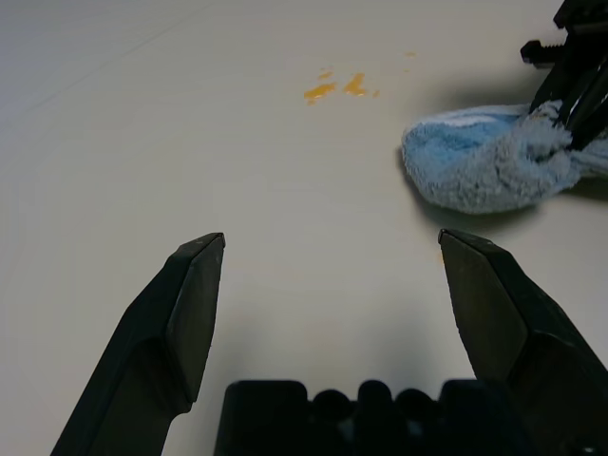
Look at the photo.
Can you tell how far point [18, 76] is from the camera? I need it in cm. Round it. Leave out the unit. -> 40
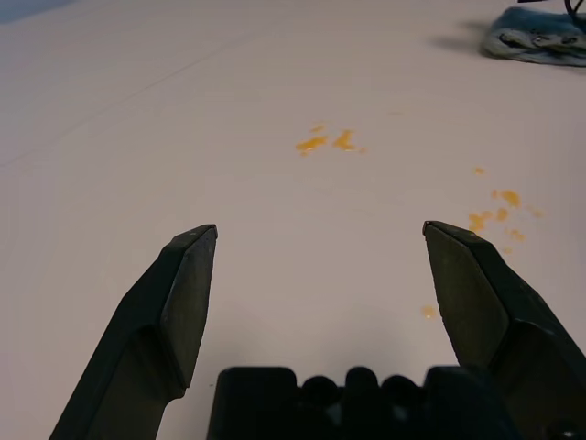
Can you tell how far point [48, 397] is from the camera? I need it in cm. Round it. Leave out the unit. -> 19
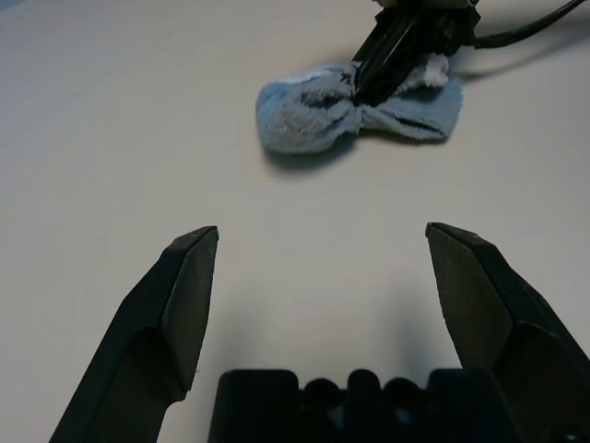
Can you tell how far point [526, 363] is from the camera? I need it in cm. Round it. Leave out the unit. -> 8
